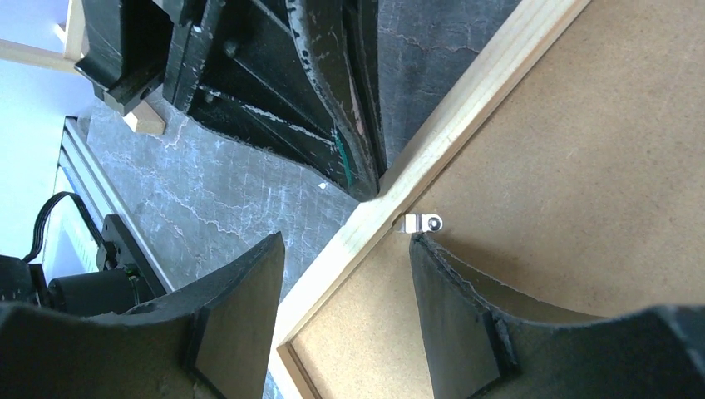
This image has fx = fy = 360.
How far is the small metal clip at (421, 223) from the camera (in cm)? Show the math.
Physical size ≈ 1.8 cm
Edges: (401, 223), (442, 223)
Apparent size = 442 - 401 = 41 px
Depth = focal length × physical size / apparent size = 360 × 1.8 / 41 = 15.8 cm
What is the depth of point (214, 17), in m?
0.082
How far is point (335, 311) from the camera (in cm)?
18.3
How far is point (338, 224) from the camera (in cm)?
19.4
